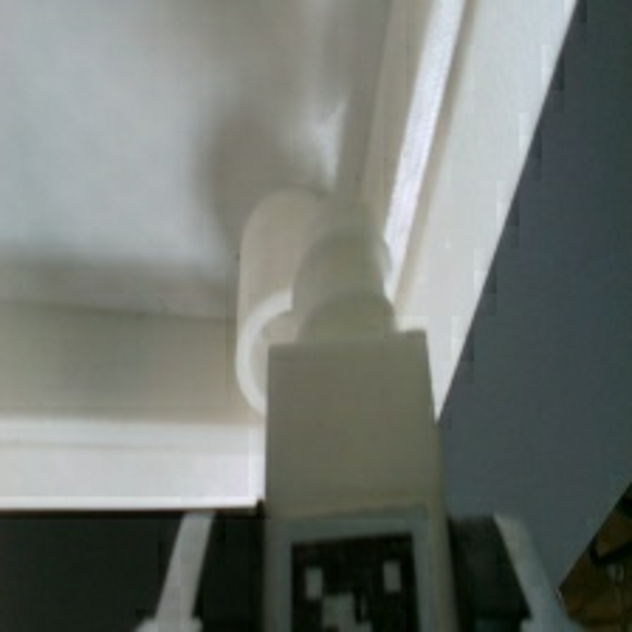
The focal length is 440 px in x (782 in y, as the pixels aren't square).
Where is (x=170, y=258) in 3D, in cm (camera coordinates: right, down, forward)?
(-4.7, -0.9, 14.0)

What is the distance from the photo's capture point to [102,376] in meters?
0.14

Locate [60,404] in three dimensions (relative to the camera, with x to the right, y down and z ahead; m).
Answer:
(-0.076, 0.015, 0.131)

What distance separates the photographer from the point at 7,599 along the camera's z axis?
22.8 cm

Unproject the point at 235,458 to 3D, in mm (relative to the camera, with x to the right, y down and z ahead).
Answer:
(-27, 27, 143)

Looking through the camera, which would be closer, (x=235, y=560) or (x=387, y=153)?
(x=235, y=560)

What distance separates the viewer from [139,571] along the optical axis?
22.7 centimetres

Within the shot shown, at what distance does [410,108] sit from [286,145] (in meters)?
0.04

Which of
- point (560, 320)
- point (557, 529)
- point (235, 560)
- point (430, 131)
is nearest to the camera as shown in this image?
point (235, 560)

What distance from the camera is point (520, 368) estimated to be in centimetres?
18.6

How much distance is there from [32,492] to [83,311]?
0.04 metres

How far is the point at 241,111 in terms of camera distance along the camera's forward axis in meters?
0.12

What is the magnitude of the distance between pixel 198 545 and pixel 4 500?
106 millimetres

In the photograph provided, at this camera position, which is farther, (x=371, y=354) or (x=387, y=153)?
(x=387, y=153)

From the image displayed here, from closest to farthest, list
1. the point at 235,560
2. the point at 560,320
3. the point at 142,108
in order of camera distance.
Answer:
the point at 235,560, the point at 142,108, the point at 560,320

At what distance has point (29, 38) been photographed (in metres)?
0.11

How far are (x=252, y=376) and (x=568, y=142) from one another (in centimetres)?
10.6

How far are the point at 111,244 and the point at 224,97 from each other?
0.151 feet

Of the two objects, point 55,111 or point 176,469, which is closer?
point 55,111

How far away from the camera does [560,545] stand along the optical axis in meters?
0.26

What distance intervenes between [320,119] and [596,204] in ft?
0.32

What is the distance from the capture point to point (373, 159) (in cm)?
12.3

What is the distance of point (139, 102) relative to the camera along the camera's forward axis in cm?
11.8
